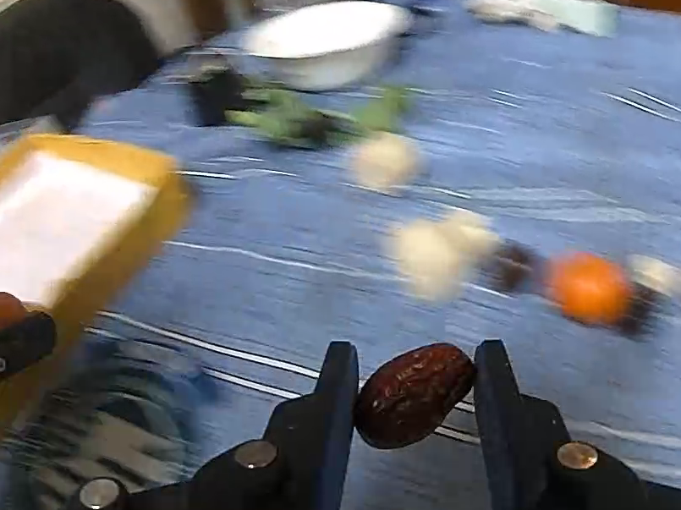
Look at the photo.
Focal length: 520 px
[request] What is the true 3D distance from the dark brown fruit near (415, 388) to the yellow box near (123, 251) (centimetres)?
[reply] roughly 25.8 cm
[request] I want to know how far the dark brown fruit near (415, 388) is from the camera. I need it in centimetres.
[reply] roughly 11.7 cm
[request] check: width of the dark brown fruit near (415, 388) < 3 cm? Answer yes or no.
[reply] yes
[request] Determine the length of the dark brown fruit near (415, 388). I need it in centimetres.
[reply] roughly 3.1 cm
